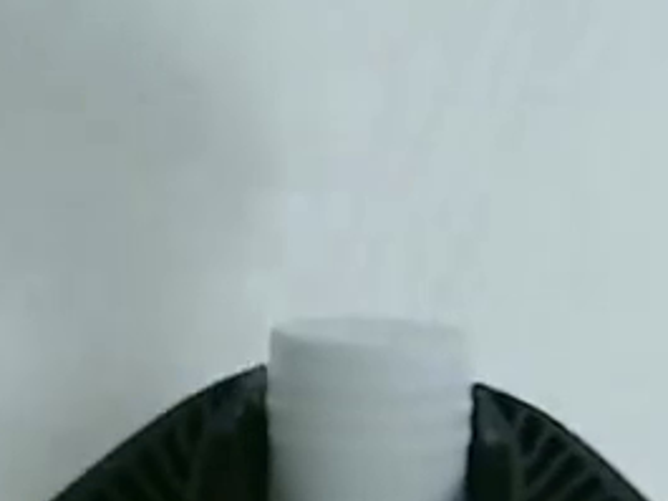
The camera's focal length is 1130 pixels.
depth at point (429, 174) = 7.2 inches
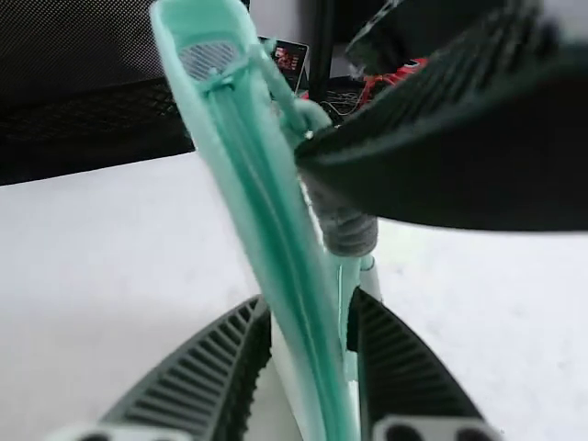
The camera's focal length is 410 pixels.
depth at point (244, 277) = 13.5 inches
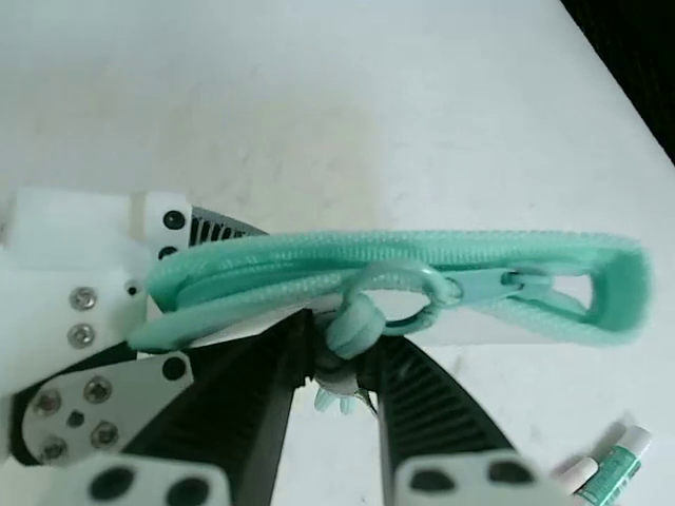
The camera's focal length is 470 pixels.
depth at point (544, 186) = 14.2 inches
